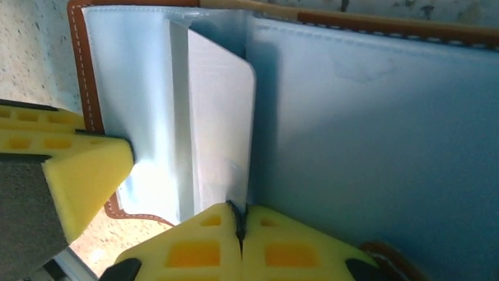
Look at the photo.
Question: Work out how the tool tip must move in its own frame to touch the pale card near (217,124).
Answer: 0.3 in to the left, then 0.9 in up, then 0.6 in forward

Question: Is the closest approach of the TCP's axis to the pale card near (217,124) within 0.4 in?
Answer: no

